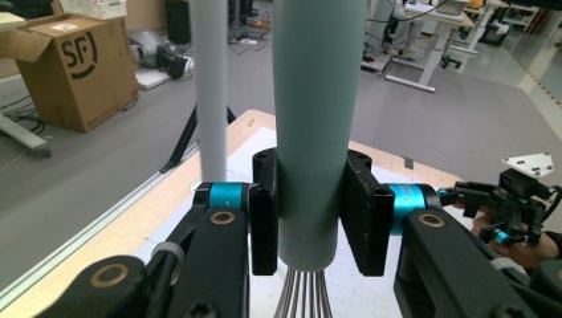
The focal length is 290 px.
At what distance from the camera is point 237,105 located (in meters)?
2.06

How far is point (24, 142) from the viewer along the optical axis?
1.39m

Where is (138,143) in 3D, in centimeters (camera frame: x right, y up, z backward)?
(-78.5, 8.1, -159.0)

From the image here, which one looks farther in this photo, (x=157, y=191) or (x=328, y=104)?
(x=157, y=191)

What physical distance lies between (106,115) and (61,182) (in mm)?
551

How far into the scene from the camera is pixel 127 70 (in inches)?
70.18

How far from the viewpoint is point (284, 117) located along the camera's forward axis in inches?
3.36

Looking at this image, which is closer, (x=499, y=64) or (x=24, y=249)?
(x=24, y=249)

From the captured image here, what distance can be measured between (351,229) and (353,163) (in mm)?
21

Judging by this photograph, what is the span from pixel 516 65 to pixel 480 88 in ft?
6.31

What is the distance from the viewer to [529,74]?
389.4 centimetres

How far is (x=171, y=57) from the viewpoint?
2.18m

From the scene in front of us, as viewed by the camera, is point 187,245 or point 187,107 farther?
point 187,107

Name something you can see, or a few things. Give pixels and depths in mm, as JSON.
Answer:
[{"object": "handle", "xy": [317, 119], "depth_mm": 81}]

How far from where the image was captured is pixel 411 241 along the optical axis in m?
0.07

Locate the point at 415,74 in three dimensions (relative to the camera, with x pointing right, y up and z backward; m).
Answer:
(1.572, 0.967, -3.306)

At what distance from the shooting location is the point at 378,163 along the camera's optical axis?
707 millimetres

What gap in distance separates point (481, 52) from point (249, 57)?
441.3 cm
